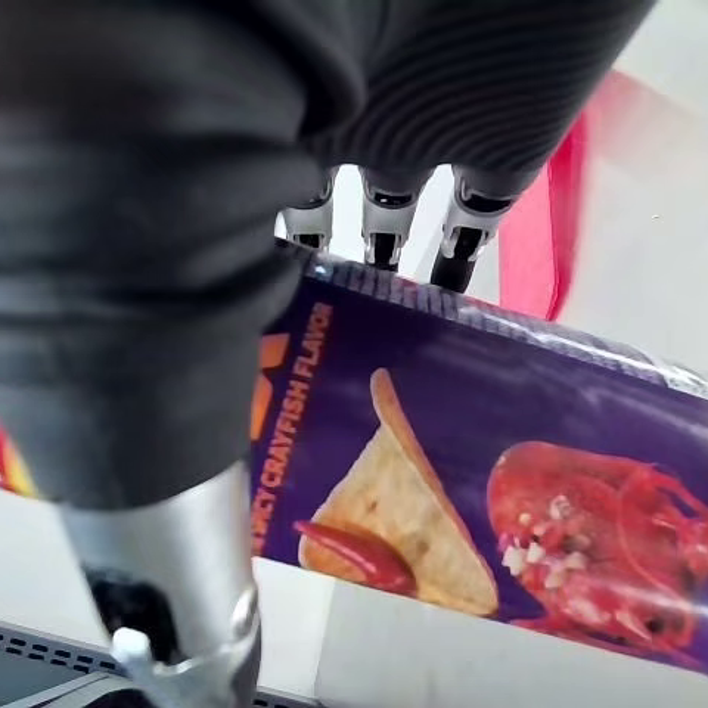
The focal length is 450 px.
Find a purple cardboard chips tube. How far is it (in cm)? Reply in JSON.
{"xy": [463, 456], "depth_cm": 7.6}
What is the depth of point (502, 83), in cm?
6.1
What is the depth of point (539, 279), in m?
0.253
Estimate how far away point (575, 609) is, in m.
0.076
